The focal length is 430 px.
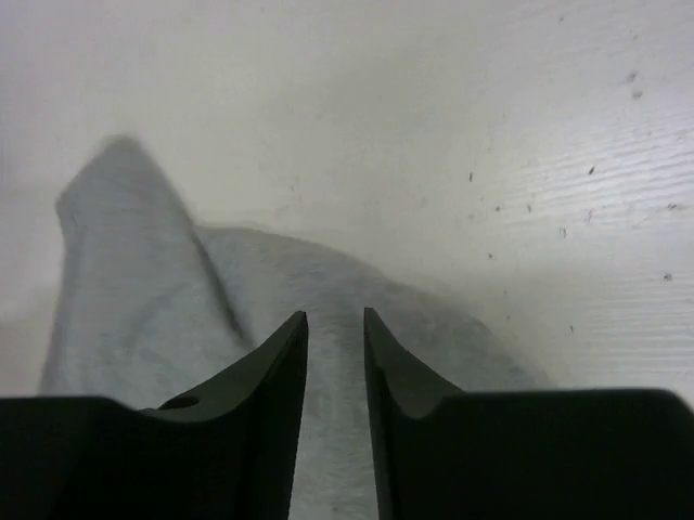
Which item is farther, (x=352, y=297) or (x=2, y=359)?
(x=2, y=359)

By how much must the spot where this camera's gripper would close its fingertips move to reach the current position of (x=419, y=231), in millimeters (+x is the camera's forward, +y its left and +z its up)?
(71, -41, 36)

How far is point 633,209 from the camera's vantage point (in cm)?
18.1

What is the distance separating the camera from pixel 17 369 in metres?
0.37

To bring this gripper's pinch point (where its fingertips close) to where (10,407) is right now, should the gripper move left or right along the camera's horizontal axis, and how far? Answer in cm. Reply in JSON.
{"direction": "left", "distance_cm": 2.2}

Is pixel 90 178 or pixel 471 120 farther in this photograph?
pixel 90 178

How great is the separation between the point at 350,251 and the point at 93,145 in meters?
0.23

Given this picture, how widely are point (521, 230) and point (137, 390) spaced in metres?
0.28

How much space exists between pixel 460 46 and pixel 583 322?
144 millimetres

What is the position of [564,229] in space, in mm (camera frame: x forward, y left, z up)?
(192, -98, 16)

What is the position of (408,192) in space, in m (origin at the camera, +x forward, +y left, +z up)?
(0.221, -0.031, 0.037)

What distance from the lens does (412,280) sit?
222 mm

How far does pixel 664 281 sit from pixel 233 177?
9.12 inches

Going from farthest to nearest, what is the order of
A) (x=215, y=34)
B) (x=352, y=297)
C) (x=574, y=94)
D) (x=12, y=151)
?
(x=12, y=151), (x=215, y=34), (x=352, y=297), (x=574, y=94)

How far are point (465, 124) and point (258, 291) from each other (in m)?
0.15

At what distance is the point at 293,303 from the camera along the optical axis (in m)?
0.25

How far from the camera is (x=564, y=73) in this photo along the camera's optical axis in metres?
0.19

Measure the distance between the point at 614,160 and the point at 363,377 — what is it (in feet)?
0.53

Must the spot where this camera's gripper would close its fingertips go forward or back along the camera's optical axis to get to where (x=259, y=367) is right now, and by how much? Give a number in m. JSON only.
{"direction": "back", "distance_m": 0.055}

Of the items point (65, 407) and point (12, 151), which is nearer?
point (65, 407)

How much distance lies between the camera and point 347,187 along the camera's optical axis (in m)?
0.23

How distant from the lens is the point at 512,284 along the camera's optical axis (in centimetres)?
20.2

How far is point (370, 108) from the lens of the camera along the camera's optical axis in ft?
0.75

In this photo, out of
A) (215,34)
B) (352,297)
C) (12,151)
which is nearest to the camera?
(352,297)

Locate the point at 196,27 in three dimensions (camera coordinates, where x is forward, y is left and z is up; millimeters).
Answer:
(274, 99, 153)

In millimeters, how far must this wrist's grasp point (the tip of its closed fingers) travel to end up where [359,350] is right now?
92

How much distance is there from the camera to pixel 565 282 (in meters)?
0.19
